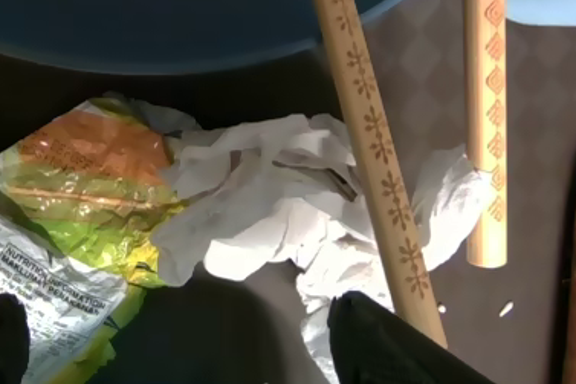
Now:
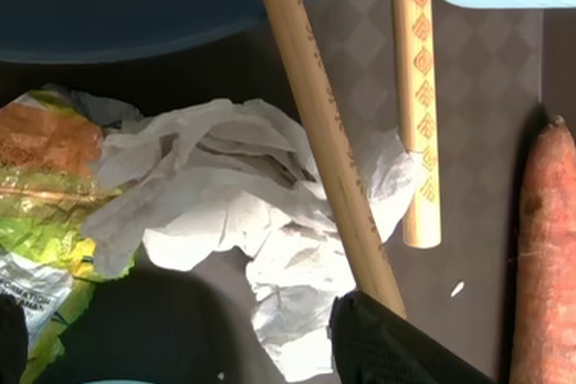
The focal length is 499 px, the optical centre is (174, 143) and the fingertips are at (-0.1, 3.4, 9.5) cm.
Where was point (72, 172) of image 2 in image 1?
[130, 179]
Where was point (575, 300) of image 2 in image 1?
out of view
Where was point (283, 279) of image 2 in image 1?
[335, 292]
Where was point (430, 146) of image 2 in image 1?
[499, 165]
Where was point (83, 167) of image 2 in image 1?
[141, 175]
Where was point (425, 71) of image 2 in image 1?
[497, 90]
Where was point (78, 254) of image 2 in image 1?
[133, 260]
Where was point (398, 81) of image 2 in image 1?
[468, 100]
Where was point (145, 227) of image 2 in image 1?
[213, 238]
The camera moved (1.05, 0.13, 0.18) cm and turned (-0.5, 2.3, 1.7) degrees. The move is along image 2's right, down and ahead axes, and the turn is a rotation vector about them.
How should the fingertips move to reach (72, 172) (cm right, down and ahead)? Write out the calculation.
Match in image 1: (130, 179)
Lens distortion: small
Corrected for the turn = (130, 179) rotated by (0.5, -2.3, -1.7) degrees = (111, 176)
Disparity in x = 111 - 72 = 39 px
Pixels from centre = 111 - 174 = -63 px
Depth = (focal length · move right - pixels from centre · move ahead) / disparity = (499 · 1.05 - (-63) · 0.18) / 39 = (523.95 - (-11.34)) / 39 = 535.29 / 39 = 13.7 cm
Right of the camera = (x - centre x) · depth / focal length = (72 - 174) · 13.7 / 499 = -2.8 cm
Down from the camera = (y - centre y) · depth / focal length = (172 - 143) · 13.7 / 499 = 0.8 cm
Offset = (right, down, depth) - fingertips = (-2.8, 0.8, 13.7) - (-0.1, 3.4, 9.5) = (-2.7, -2.6, 4.2) cm
Is that point where the fingertips would close? no
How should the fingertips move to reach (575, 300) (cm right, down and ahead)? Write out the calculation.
Match in image 1: out of view, so can't triangulate
Depth ≈ 17.2 cm
Right of the camera ≈ 14.0 cm
Down from the camera ≈ 5.5 cm
Offset = (right, down, depth) - fingertips = (14.0, 5.5, 17.2) - (-0.1, 3.4, 9.5) = (14.1, 2.1, 7.7) cm
Is that point where the fingertips would close? no
